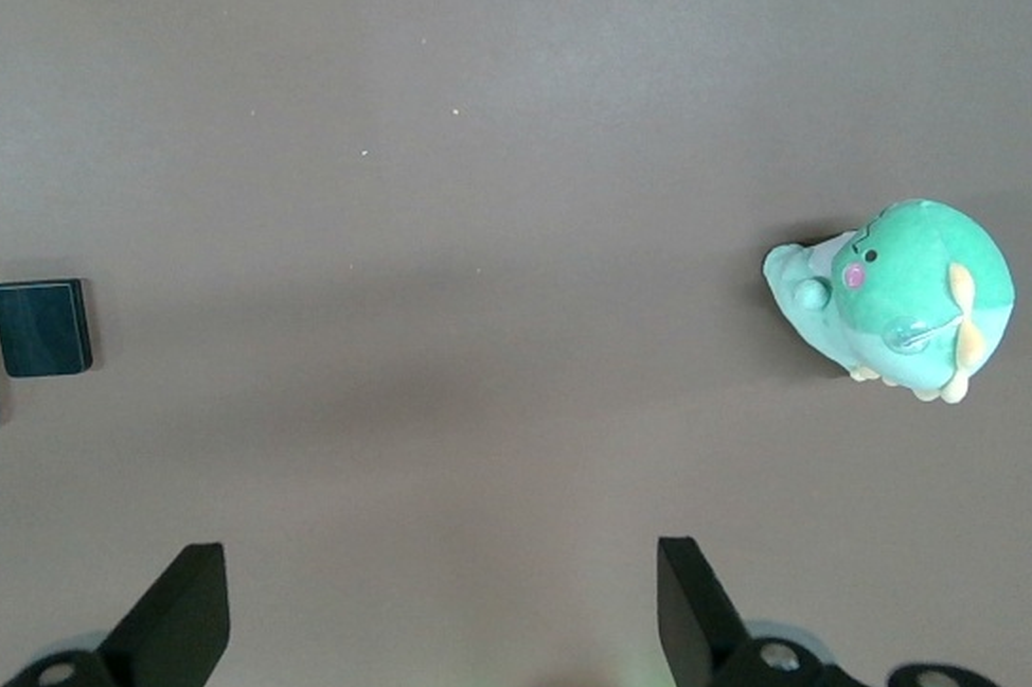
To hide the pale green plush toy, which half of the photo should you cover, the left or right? right
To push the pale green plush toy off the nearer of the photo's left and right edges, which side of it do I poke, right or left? left
